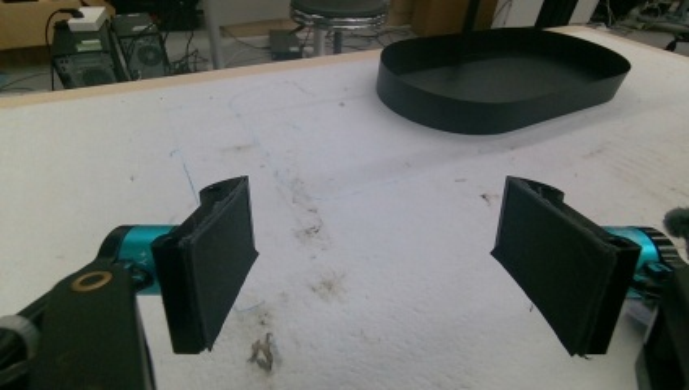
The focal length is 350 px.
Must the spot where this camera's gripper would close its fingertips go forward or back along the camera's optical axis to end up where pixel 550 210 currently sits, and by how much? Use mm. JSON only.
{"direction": "back", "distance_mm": 31}

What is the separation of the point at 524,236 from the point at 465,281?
0.098 m

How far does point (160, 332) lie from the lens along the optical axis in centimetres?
15.1

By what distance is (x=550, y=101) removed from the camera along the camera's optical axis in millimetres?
309

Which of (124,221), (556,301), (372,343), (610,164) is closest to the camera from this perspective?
(556,301)

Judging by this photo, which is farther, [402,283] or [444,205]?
[444,205]

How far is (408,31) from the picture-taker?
8.498 ft

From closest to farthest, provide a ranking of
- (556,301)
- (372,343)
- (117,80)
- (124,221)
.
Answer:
(556,301)
(372,343)
(124,221)
(117,80)

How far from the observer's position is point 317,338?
156 mm

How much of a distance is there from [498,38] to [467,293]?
1.272 feet

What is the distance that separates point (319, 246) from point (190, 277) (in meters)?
0.129

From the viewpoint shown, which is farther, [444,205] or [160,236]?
[444,205]

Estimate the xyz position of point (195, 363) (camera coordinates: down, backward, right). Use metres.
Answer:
(0.070, -0.145, -0.062)

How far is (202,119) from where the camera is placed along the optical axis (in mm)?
291

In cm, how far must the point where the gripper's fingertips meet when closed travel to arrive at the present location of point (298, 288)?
7.9

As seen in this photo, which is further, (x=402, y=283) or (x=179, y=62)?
(x=179, y=62)

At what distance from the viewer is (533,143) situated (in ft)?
0.962

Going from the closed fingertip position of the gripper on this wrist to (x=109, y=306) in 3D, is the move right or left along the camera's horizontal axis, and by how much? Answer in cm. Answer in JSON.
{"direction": "left", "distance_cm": 4.8}

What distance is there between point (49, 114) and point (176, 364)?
0.846 feet

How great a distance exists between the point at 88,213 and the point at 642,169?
1.280ft

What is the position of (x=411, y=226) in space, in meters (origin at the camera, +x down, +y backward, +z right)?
(0.019, -0.212, 0.040)

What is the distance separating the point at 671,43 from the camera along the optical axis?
278.7 centimetres

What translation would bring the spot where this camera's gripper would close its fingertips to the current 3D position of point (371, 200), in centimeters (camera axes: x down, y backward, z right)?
(-0.4, -11.4, 0.7)

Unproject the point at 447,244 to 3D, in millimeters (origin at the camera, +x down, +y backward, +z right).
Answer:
(28, -203, 59)

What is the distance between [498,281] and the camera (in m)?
0.185

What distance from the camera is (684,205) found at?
243mm

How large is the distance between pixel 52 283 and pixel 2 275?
0.026 meters
